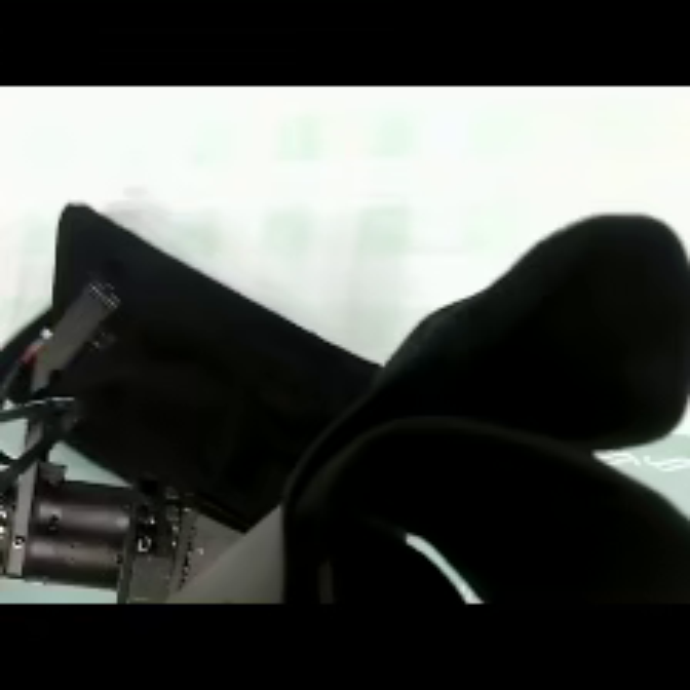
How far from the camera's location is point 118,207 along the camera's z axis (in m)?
0.602

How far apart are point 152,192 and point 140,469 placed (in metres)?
0.234

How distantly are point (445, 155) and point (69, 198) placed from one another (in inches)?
12.78

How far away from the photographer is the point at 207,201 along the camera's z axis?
1.885 ft

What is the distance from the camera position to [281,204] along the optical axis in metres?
0.554

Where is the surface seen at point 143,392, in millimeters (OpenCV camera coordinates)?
(-118, 7, 532)

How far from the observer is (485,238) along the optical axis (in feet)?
1.639

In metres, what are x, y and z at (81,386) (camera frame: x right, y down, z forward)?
(-0.164, 0.002, 0.531)

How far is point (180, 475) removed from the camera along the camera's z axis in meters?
0.520

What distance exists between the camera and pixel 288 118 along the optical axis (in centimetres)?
56.1

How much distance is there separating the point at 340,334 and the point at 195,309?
11.3 cm

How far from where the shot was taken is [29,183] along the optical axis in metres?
0.636

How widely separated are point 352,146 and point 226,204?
110 millimetres

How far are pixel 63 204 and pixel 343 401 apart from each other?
1.039 ft

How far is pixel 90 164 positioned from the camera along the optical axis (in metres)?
0.617

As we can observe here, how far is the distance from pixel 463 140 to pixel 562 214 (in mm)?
91

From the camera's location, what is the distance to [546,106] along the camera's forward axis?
499 millimetres

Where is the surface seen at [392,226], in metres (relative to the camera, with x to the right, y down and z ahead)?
(0.069, -0.117, 0.523)
